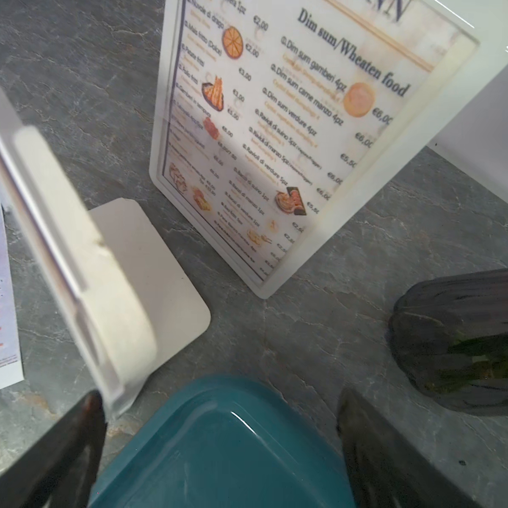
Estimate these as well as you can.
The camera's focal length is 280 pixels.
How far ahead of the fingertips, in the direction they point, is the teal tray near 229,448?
0.070 meters
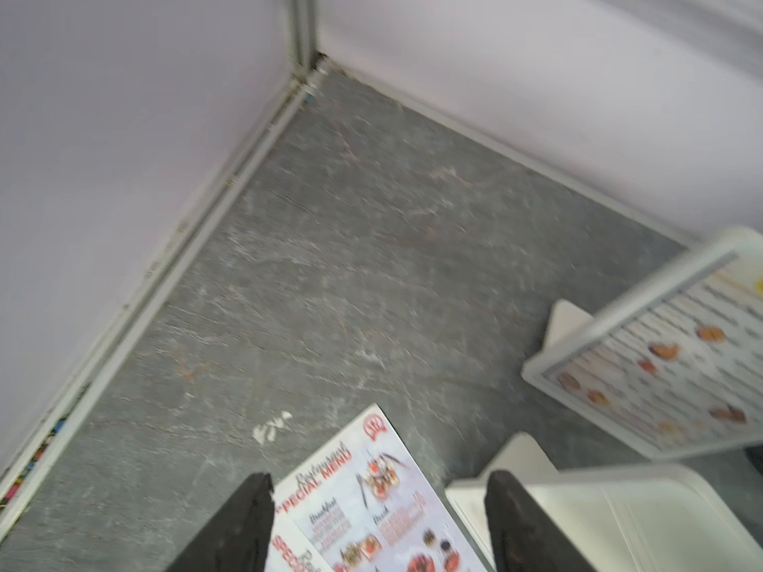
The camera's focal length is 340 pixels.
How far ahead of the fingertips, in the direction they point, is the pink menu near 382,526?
0.136 meters
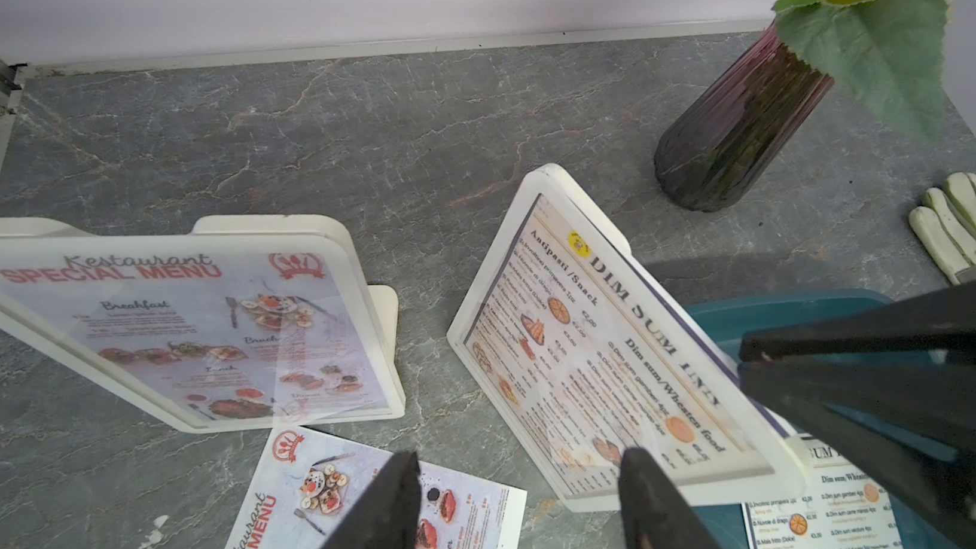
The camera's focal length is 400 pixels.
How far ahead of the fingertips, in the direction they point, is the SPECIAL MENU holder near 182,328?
0.103 meters
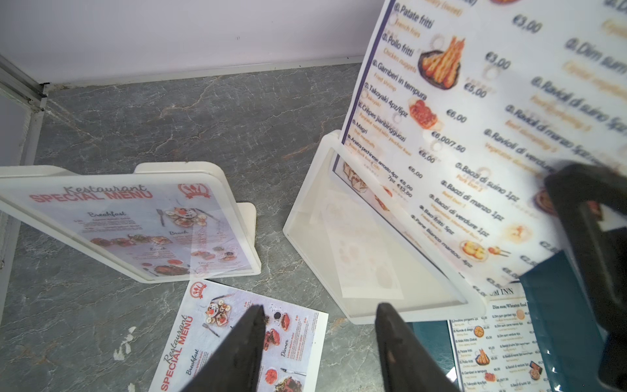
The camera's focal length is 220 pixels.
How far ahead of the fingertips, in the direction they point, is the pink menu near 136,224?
0.104 meters
